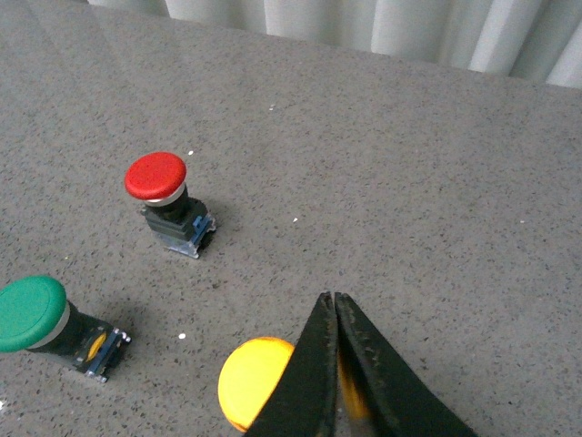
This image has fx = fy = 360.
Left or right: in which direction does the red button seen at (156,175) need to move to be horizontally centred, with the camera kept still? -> right
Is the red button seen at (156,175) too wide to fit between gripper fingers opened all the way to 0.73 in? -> Yes.
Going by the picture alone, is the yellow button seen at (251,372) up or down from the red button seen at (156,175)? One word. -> down
